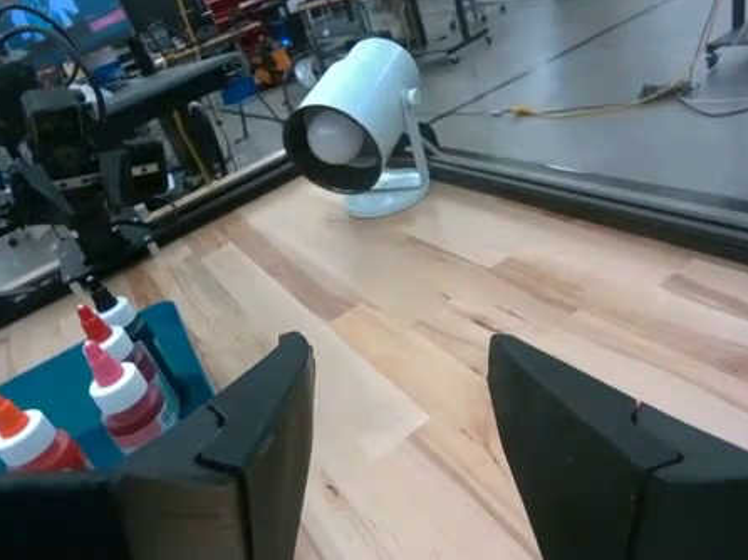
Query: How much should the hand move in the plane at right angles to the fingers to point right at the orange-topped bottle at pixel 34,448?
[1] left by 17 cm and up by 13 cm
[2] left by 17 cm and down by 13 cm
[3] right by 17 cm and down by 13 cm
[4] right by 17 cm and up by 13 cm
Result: [2] left by 17 cm and down by 13 cm
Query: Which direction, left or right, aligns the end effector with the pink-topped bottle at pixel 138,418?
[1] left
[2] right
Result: [1] left
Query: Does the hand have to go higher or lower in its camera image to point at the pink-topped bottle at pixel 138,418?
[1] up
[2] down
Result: [2] down
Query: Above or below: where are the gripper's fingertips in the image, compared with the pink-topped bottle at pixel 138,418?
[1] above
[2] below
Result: [1] above
